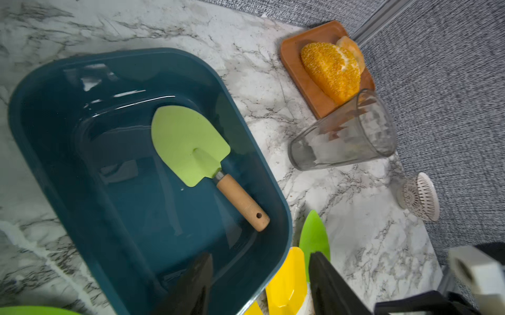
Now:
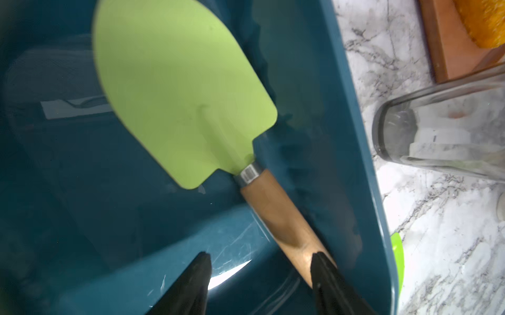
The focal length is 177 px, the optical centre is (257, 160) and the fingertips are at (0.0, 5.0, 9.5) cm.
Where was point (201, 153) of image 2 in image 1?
[196, 169]
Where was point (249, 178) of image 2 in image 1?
[219, 177]
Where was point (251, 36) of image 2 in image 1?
[215, 118]
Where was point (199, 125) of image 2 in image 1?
[195, 156]
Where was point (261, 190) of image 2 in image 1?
[226, 182]
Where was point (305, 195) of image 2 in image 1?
[250, 185]
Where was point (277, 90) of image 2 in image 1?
[228, 138]
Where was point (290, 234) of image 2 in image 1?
[242, 200]
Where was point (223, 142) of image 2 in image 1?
[206, 162]
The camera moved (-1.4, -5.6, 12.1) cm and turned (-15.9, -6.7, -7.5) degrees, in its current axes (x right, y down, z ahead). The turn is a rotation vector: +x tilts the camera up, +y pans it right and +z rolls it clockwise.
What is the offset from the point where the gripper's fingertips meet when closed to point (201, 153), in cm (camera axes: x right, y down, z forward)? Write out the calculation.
In image 1: (196, 169)
Lens distortion: small
Without the rotation = (196, 169) rotated by (15.9, 6.7, 7.5) degrees = (220, 113)
Parallax in y = 113 - 153 = -40 px
Pixels from centre = 113 - 160 = -47 px
Depth = (focal length * move down - pixels from centre * move ahead) / parallax = (177 * (-5.6) - (-47) * 12.1) / (-40) = (-991.2 - (-568.7)) / (-40) = -422.5 / (-40) = 10.6 cm
Right of the camera = (x - centre x) * depth / focal length = (201 - 257) * 10.6 / 177 = -3.4 cm
Down from the camera = (y - centre y) * depth / focal length = (153 - 160) * 10.6 / 177 = -0.4 cm
From the fingertips = (right, down, depth) - fingertips = (-3.4, -0.4, 10.6) - (0.0, 5.0, 9.5) = (-3.4, -5.4, 1.1) cm
If I closed now, would that point be between the fingertips? no
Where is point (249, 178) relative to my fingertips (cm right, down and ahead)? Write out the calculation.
In image 1: (219, 177)
Lens distortion: small
Without the rotation = (219, 177) rotated by (15.9, 6.7, 7.5) degrees = (241, 124)
Parallax in y = 124 - 178 = -54 px
Pixels from centre = 124 - 160 = -36 px
Depth = (focal length * move down - pixels from centre * move ahead) / parallax = (177 * (-5.6) - (-36) * 12.1) / (-54) = (-991.2 - (-435.6)) / (-54) = -555.6 / (-54) = 10.3 cm
Right of the camera = (x - centre x) * depth / focal length = (249 - 257) * 10.3 / 177 = -0.5 cm
Down from the camera = (y - centre y) * depth / focal length = (178 - 160) * 10.3 / 177 = 1.0 cm
From the fingertips = (right, down, depth) - fingertips = (-0.5, 1.0, 10.3) - (0.0, 5.0, 9.5) = (-0.5, -4.0, 0.8) cm
If I closed now, would that point be between the fingertips? no
